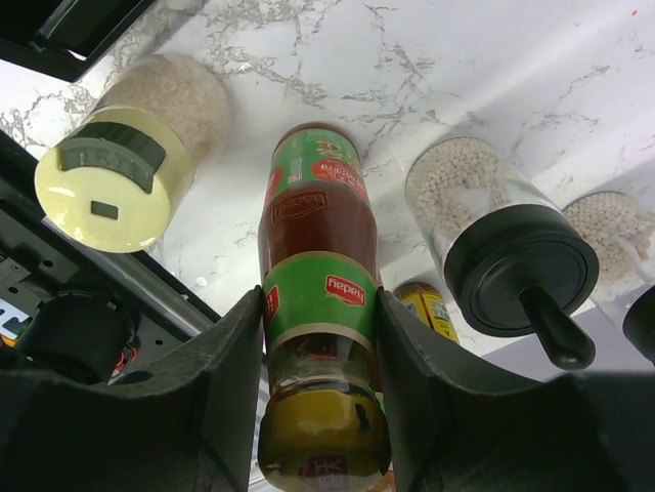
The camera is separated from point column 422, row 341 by 3.8in.
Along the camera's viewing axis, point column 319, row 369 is 4.3in out.
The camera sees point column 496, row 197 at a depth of 7.3in.
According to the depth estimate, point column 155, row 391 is 2.5in from the camera.
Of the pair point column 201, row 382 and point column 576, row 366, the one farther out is point column 576, row 366.
